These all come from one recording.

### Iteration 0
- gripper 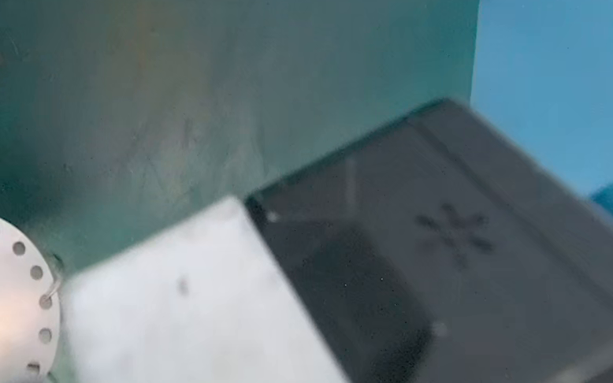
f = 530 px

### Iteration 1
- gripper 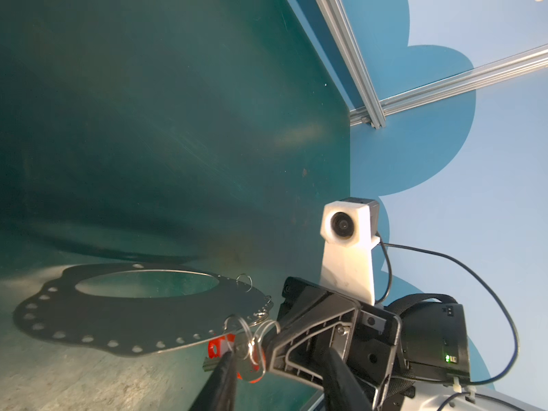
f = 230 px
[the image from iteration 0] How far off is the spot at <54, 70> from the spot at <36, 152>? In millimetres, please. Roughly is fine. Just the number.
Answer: 30

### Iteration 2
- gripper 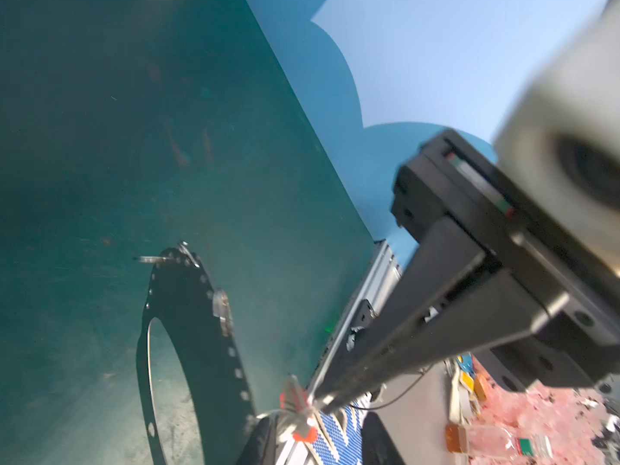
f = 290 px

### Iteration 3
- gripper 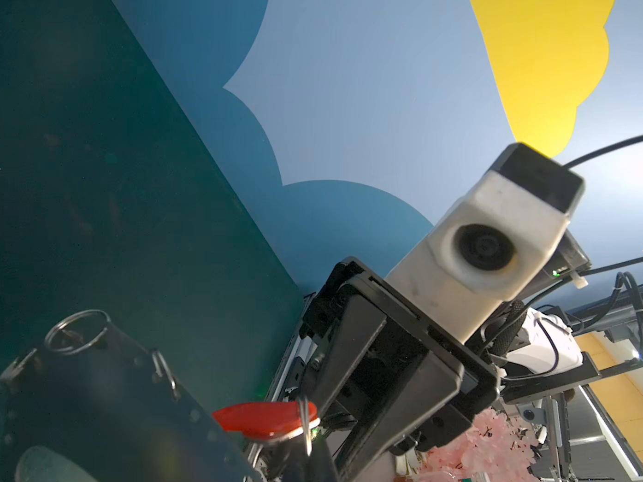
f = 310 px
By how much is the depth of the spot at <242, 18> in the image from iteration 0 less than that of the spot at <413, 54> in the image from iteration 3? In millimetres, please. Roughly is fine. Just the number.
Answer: 312
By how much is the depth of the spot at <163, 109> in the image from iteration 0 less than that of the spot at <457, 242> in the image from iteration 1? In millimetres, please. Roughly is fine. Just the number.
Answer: 344
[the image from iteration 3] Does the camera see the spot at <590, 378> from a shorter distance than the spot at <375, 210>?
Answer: yes
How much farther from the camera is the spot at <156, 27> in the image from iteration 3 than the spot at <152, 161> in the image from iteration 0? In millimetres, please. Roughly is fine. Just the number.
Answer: 377
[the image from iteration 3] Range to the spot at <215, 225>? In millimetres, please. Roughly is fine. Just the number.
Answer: 548
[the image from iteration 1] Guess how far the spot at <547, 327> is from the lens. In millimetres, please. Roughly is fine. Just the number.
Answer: 460
